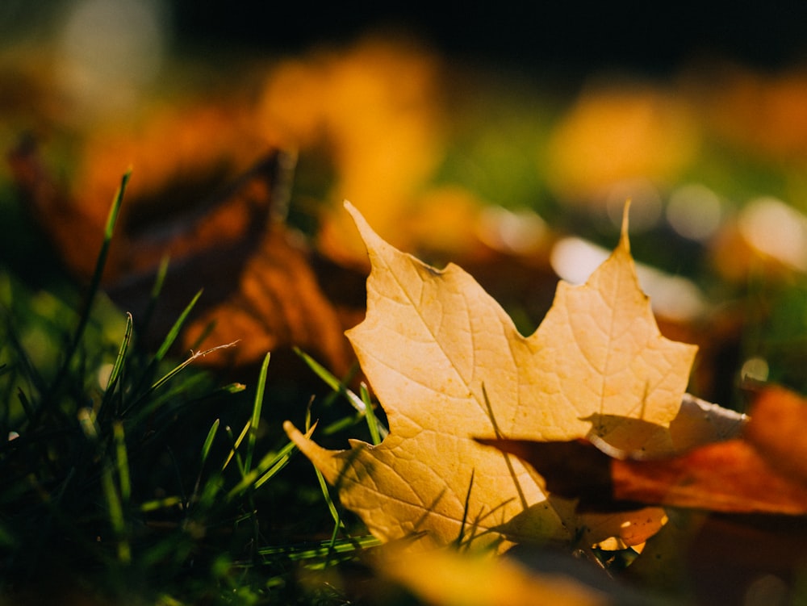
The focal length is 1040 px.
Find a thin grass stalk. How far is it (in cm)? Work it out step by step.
Location: (90, 295)
Edges: (39, 414), (129, 172)
Size in pixels = sqrt((129 - 39)^2 + (414 - 172)^2) = 258 px
Actual size ≈ 5.5 cm
Depth = focal length * actual size / size in pixels = 1040 * 5.5 / 258 = 22.2 cm
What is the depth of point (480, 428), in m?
0.20
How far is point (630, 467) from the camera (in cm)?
17.6
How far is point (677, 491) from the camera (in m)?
0.18
